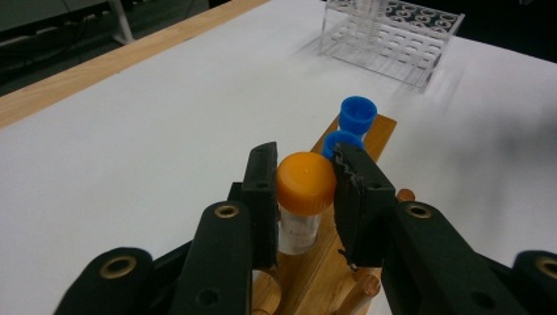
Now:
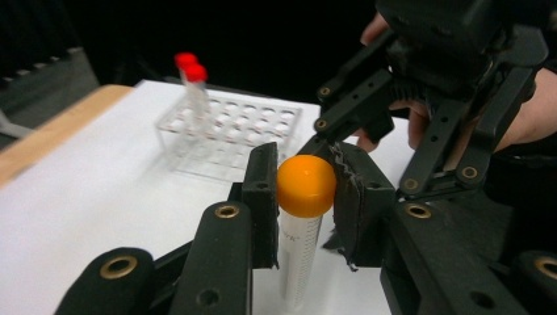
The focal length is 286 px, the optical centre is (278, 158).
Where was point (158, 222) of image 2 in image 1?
[313, 85]
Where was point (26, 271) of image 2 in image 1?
[215, 92]
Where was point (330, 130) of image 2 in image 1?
moved
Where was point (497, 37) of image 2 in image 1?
out of view
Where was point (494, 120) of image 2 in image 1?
moved
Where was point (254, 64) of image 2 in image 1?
hidden
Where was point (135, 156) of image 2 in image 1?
[288, 40]
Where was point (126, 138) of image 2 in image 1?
[278, 26]
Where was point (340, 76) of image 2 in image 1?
moved
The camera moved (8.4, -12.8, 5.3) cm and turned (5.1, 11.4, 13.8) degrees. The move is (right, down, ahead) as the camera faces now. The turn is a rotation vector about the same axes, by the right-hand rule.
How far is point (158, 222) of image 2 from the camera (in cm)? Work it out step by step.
Same point in image 1: (313, 85)
Lens distortion: small
With the camera's turn undone = (313, 85) rotated by (-5.1, -11.4, -13.8) degrees = (241, 112)
Disparity in y = 112 - 222 = -110 px
Pixels from centre = 112 - 158 = -46 px
Depth = (focal length × move down - pixels from centre × move ahead) / disparity = (286 × (-12.8) - (-46) × 5.3) / (-110) = (-3660.8 - (-243.8)) / (-110) = -3417 / (-110) = 31.1 cm
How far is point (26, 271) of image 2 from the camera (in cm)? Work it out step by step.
Same point in image 1: (215, 92)
Lens distortion: small
With the camera's turn undone = (215, 92) rotated by (-5.1, -11.4, -13.8) degrees = (142, 139)
Disparity in y = 139 - 271 = -132 px
Pixels from centre = 139 - 158 = -19 px
Depth = (focal length × move down - pixels from centre × move ahead) / disparity = (286 × (-12.8) - (-19) × 5.3) / (-132) = (-3660.8 - (-100.7)) / (-132) = -3560.1 / (-132) = 27.0 cm
